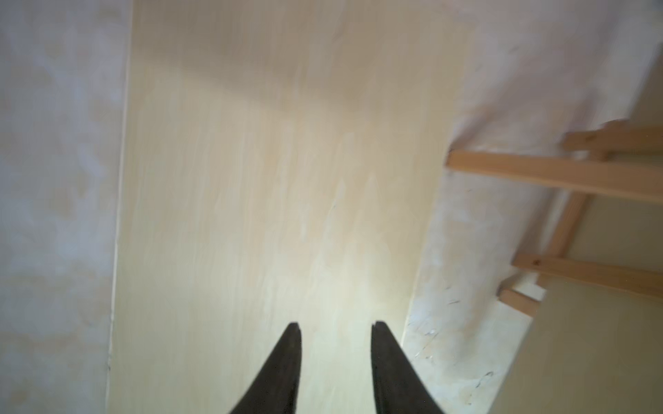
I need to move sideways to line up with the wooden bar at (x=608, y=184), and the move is 7 inches to the right.
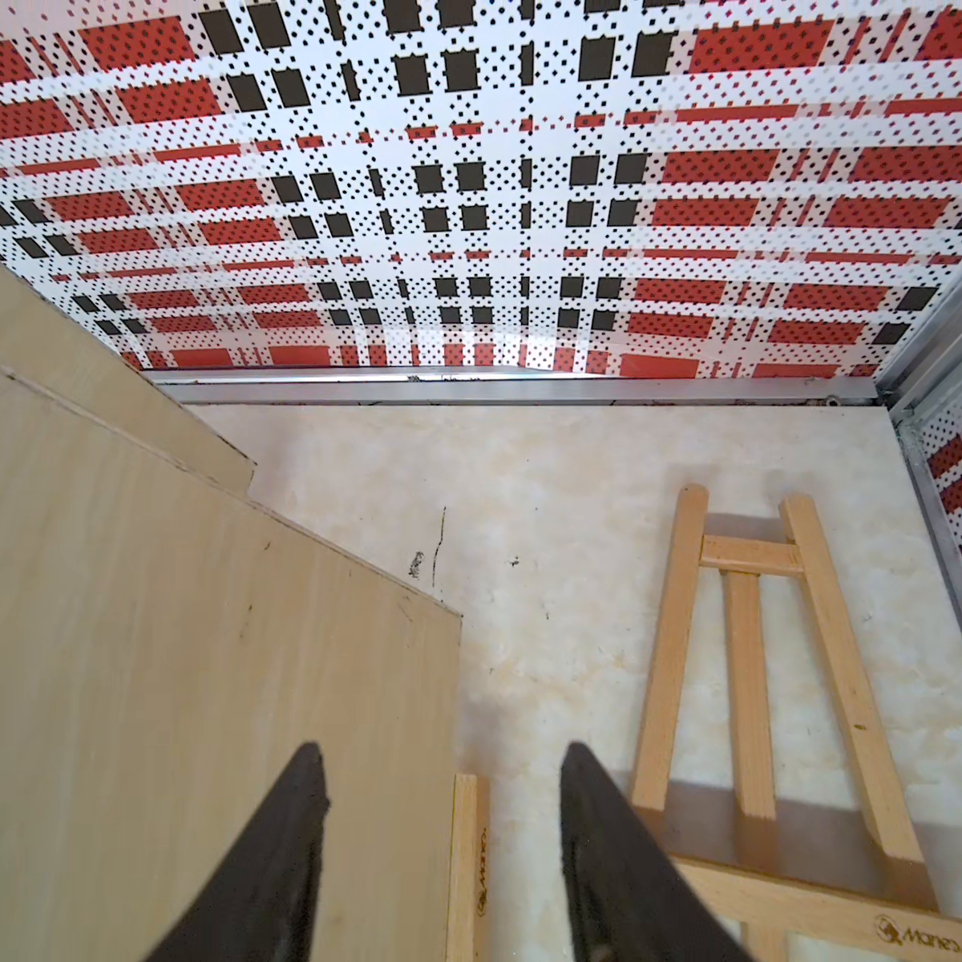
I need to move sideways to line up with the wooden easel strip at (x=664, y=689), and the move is 6 inches to the right.
